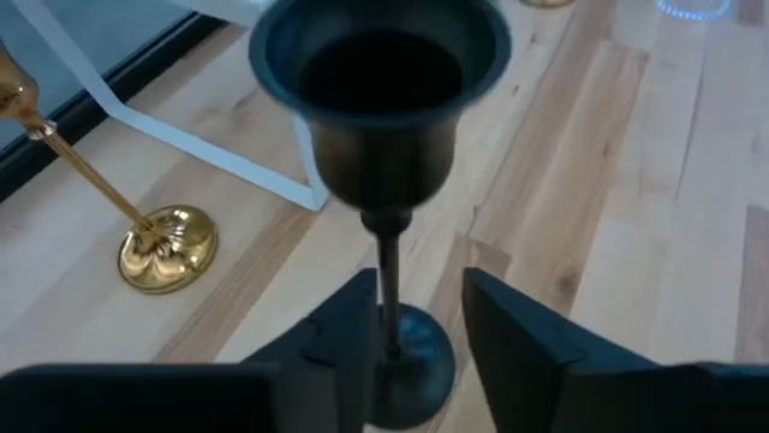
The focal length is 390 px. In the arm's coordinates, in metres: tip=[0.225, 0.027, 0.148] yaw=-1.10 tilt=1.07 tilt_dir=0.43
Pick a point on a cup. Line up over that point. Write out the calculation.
Cup: pixel (379, 83)
Going straight down, the gripper lands at: (423, 288)
Offset right in the image ≈ -0.015 m
Offset up in the image ≈ 0.006 m
Image right, in the arm's axes = (cos(yaw), sin(yaw)) = (cos(-1.10), sin(-1.10)) = (0.454, -0.891)
Image up, in the arm's axes = (-sin(yaw), cos(yaw)) = (0.891, 0.454)
Move = offset right · image right + offset up · image up = -0.015 · (0.454, -0.891) + 0.006 · (0.891, 0.454) = (-0.001, 0.016) m
Target = tip + move = (0.225, 0.027) + (-0.001, 0.016) = (0.224, 0.043) m
Distance to move = √((-0.001)² + 0.016²) = 0.016 m
Already lined up (within 0.02 m)? 0.016 < 0.02, so yes
